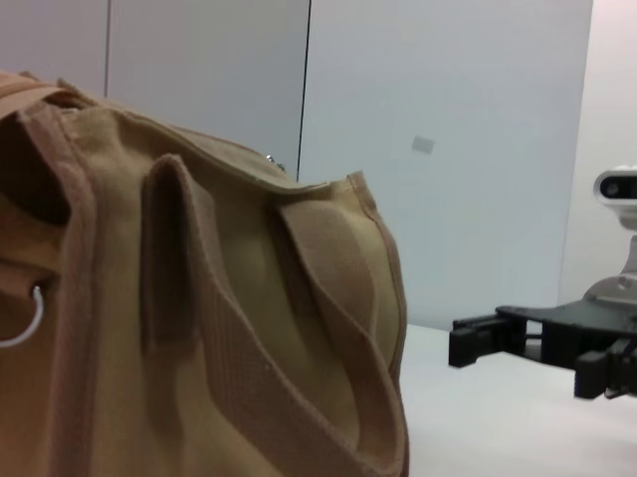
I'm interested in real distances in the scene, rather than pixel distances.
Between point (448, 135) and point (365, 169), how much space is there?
13.4cm

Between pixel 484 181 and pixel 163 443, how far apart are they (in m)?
0.718

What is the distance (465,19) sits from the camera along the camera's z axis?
2.728 feet

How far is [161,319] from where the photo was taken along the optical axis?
0.676 feet

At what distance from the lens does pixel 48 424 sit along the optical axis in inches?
6.82

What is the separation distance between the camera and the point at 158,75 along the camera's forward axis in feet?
2.194

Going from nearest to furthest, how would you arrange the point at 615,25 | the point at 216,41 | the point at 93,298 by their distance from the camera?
the point at 93,298, the point at 216,41, the point at 615,25

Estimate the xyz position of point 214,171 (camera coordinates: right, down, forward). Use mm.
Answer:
(-39, -28, 245)

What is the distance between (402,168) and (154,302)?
72.9 centimetres

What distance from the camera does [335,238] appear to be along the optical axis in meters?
0.322

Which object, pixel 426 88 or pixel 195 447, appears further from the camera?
pixel 426 88

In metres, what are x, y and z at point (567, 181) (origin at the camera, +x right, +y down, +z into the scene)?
(0.333, -0.078, 0.797)

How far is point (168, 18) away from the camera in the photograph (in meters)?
0.669

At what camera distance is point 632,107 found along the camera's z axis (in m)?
1.373

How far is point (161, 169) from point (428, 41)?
2.415 ft

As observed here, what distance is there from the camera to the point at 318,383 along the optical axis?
29.3 cm

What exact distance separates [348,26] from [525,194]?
0.358 metres

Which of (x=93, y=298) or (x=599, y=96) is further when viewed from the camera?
(x=599, y=96)

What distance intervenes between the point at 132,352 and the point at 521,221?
0.727 metres

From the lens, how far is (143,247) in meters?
0.196

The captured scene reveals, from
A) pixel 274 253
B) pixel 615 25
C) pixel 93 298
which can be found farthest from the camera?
pixel 615 25

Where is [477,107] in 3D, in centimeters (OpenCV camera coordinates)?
(22.6, -18.4, 83.7)

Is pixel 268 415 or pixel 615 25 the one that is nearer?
pixel 268 415
